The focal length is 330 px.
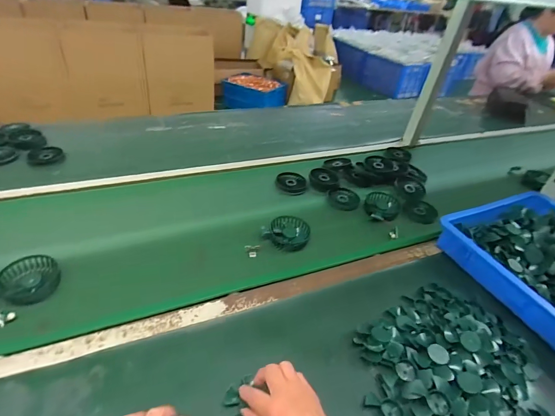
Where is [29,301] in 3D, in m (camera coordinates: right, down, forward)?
(-0.406, 0.153, 0.526)

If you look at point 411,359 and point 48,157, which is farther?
point 48,157

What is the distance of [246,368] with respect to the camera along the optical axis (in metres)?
0.497

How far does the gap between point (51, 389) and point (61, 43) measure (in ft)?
8.192

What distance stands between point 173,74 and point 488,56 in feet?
6.910

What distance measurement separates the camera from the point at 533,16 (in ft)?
5.802

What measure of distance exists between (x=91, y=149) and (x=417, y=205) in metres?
0.923

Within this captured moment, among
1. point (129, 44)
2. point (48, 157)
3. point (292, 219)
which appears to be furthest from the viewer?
point (129, 44)

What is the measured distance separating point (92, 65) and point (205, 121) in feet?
5.674

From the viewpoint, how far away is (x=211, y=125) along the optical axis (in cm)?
115.3

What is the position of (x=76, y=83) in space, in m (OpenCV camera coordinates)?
(-1.446, -0.899, 2.308)

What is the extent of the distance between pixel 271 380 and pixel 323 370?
0.351ft

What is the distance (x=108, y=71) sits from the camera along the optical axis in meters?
2.384

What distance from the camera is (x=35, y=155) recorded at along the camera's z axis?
2.791 feet

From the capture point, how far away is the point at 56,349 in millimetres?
472

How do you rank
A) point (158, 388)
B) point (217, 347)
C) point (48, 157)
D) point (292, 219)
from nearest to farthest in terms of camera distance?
point (158, 388)
point (217, 347)
point (292, 219)
point (48, 157)

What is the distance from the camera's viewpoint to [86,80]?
2330mm

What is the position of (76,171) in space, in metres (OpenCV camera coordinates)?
(-0.531, -0.096, 0.852)

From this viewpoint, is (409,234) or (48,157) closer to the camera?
(409,234)

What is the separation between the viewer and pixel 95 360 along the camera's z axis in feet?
1.522

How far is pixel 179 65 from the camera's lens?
8.186 feet

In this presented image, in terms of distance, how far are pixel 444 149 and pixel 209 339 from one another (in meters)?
1.347

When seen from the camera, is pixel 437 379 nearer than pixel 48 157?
Yes
